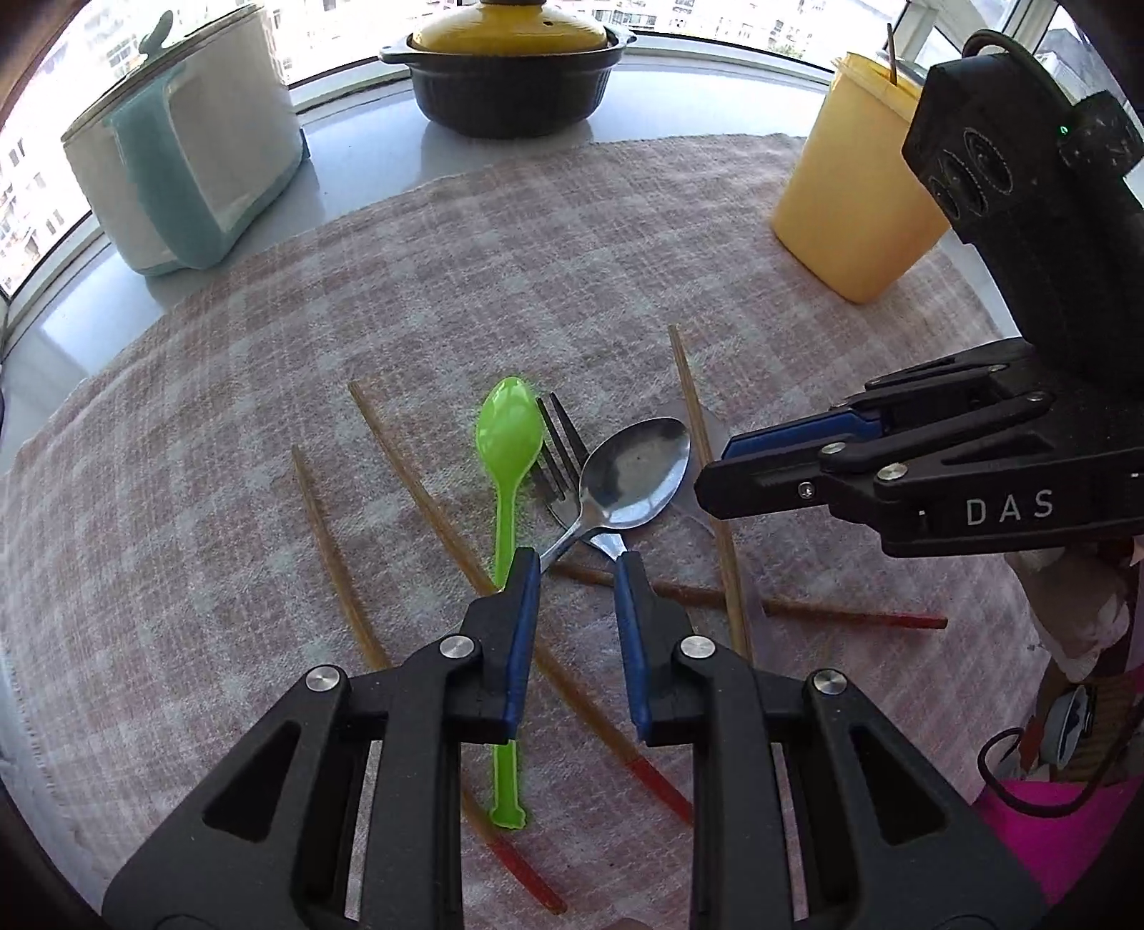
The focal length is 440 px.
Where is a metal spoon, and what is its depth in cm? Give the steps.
Pixel: (629, 479)
Edges: (592, 453), (627, 528)
Apparent span = √((627 − 592)² + (528 − 453)²) = 83 px
Real span ≈ 3.2 cm
Depth = focal length × real span ÷ apparent span = 440 × 3.2 ÷ 83 = 17.0 cm
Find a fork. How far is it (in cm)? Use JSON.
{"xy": [562, 492], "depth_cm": 16.8}
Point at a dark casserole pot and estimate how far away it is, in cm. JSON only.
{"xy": [478, 95], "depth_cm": 21.6}
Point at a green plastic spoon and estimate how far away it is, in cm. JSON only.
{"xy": [510, 428], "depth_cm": 15.7}
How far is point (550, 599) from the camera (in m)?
0.155
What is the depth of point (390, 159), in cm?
24.4
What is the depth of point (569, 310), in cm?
20.3
